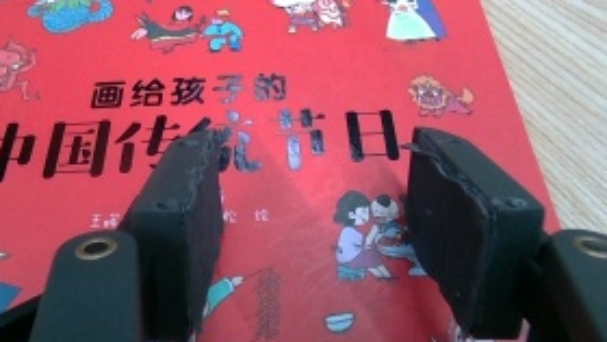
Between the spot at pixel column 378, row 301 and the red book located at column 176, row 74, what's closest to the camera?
spot at pixel column 378, row 301
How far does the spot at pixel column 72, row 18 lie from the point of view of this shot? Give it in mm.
140
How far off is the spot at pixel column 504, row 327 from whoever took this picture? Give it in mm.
77
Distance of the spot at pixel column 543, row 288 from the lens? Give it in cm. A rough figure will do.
7
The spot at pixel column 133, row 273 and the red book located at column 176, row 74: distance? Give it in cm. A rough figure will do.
8
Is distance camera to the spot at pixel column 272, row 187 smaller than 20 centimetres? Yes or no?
yes
